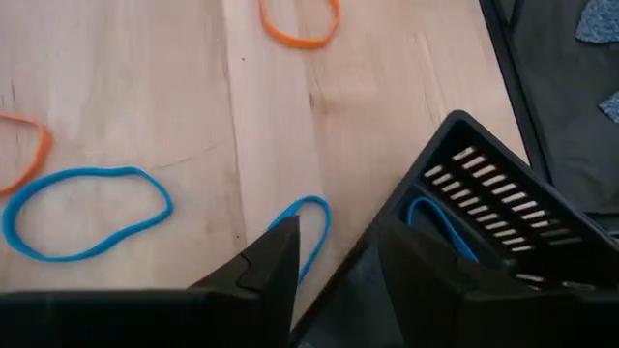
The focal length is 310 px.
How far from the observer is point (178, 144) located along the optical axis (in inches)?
6.77

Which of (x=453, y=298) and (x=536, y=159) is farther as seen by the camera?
(x=536, y=159)

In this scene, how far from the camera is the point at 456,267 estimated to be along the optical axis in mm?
68

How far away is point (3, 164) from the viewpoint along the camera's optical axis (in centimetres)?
15.1

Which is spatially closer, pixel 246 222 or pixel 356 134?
pixel 246 222

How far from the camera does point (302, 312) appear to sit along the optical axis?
163mm

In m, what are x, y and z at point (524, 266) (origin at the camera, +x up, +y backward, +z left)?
(-0.055, -0.190, -0.130)

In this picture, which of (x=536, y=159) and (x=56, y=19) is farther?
(x=536, y=159)

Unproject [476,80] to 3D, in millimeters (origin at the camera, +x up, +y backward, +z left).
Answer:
(72, -234, -124)

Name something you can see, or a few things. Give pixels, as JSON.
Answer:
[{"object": "small black mesh tray", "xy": [485, 209]}]

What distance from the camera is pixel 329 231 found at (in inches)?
7.02

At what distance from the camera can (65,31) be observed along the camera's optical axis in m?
0.174

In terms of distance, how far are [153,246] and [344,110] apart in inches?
5.31

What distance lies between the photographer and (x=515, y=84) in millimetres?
241

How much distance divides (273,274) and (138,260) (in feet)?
0.385

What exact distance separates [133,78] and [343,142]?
0.127m

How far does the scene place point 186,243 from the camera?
0.160m

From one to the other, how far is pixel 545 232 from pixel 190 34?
232 mm
